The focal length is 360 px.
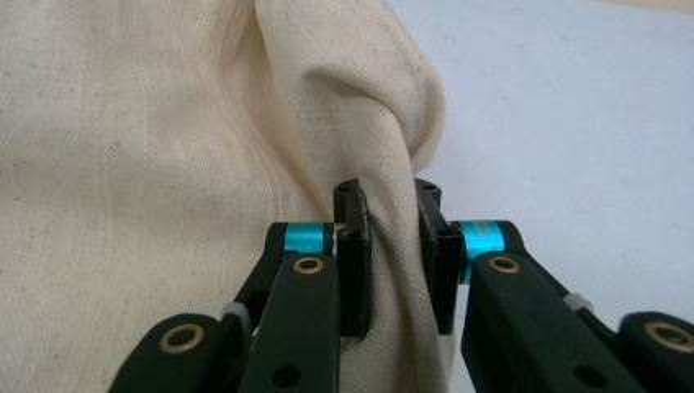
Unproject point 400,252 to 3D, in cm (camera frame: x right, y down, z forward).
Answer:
(1.3, 1.4, 8.6)

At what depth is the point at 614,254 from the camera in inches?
5.26

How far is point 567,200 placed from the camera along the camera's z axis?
0.148 m

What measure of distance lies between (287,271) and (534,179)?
0.420ft

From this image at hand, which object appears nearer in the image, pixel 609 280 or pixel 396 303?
pixel 396 303

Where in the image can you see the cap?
(148, 164)

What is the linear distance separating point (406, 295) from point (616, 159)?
0.430 feet

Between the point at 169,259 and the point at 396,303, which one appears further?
the point at 169,259

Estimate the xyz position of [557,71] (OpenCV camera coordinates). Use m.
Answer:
(0.111, -0.066, 0.186)

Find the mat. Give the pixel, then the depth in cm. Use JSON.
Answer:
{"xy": [573, 105], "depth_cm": 17.3}

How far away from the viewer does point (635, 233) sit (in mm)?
137

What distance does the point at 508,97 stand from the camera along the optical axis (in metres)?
0.181

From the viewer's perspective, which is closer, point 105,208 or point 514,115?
point 105,208

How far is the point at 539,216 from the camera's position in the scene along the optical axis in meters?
0.145

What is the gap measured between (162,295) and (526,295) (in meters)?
0.111

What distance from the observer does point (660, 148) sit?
0.155 metres

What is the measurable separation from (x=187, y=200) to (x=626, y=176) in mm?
181

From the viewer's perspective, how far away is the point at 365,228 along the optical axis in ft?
0.274

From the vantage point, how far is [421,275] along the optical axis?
85mm
